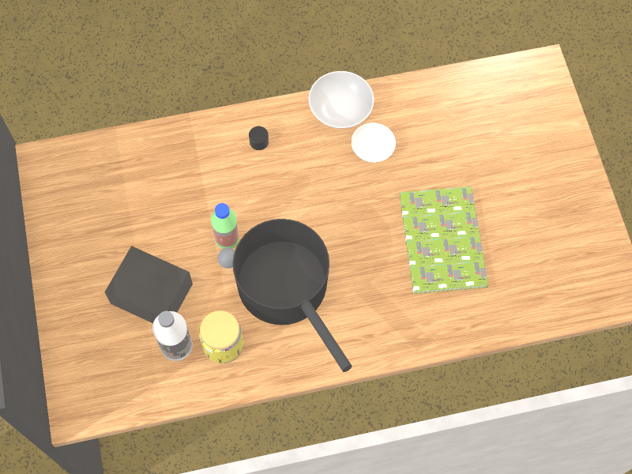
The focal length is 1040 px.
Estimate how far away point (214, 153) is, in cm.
236.0
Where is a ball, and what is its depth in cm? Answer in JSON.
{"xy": [226, 257], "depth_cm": 221.6}
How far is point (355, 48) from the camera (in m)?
3.212
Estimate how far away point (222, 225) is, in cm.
216.2
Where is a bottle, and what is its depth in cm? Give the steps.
Location: (172, 336)
Edge pixels: (157, 342), (187, 329)
Size in the image = sqrt((187 - 157)^2 + (342 - 329)^2) = 33 px
Real size: about 6.5 cm
Distance = focal length * real size / size in the image = 1040 * 6.5 / 33 = 204.8 cm
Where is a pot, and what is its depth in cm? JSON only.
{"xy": [285, 276], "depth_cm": 224.2}
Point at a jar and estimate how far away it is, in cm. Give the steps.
Location: (221, 336)
Edge pixels: (201, 340), (241, 332)
Size in the image = sqrt((241 - 201)^2 + (340 - 332)^2) = 41 px
Real size: about 8.2 cm
Distance = focal length * real size / size in the image = 1040 * 8.2 / 41 = 208.0 cm
